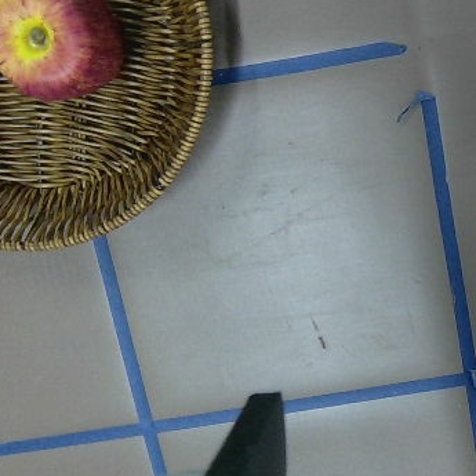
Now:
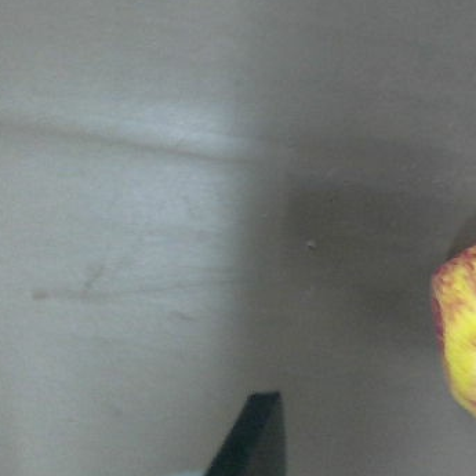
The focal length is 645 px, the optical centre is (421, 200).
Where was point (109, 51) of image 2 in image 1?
out of view
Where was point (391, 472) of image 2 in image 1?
out of view
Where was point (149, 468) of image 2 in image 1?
out of view
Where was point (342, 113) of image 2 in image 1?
out of view
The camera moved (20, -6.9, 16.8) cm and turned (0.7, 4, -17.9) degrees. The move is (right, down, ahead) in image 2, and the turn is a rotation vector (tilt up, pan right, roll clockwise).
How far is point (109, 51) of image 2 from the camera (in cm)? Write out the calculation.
In image 1: out of view, so can't triangulate
Depth by eye ≈ 24.1 cm
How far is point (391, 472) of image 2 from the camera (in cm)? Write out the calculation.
In image 1: out of view, so can't triangulate
Depth by eye ≈ 27.9 cm
